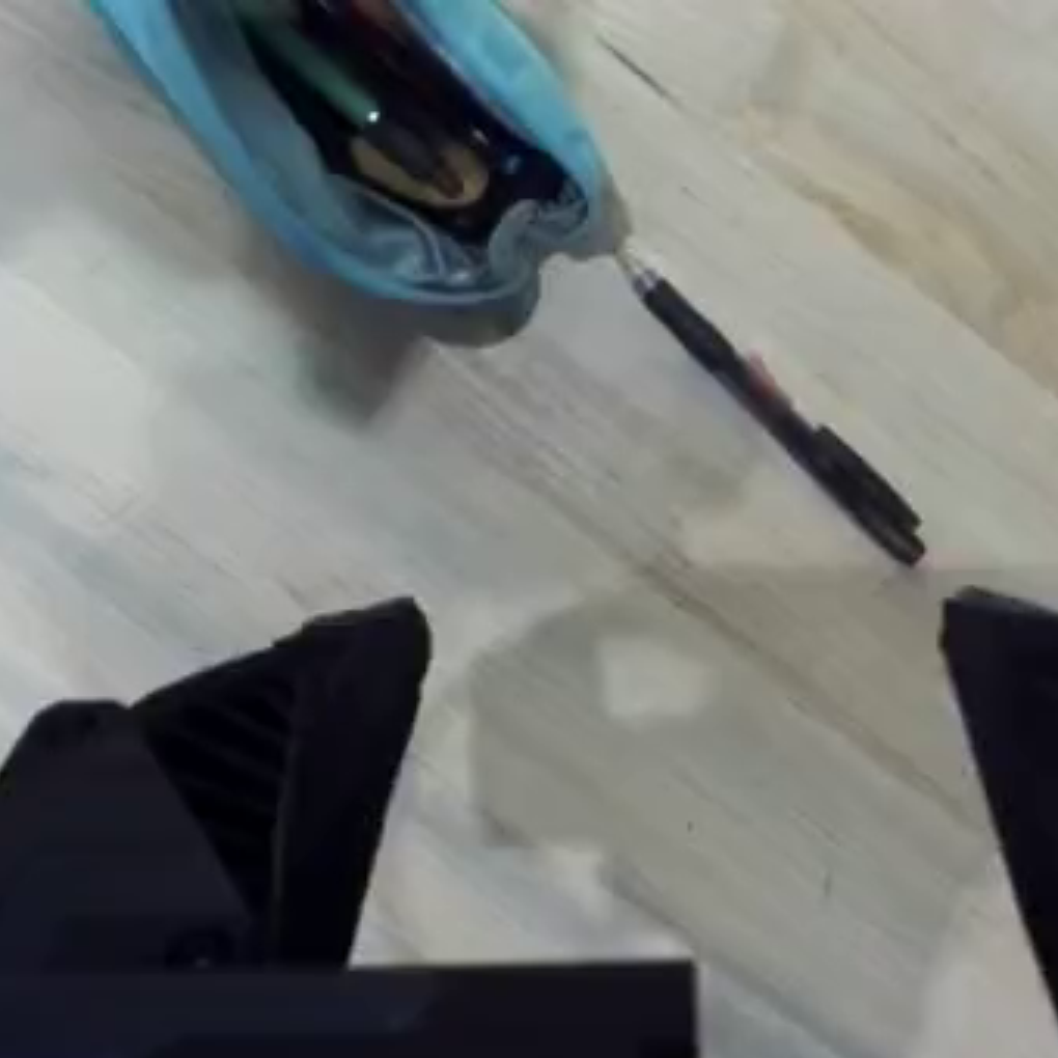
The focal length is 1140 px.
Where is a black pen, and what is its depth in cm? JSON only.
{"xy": [844, 477], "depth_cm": 38.2}
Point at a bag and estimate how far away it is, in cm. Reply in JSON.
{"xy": [340, 222], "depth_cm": 30.8}
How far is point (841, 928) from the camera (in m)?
0.386
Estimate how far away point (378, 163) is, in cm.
35.0
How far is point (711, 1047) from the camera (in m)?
0.384
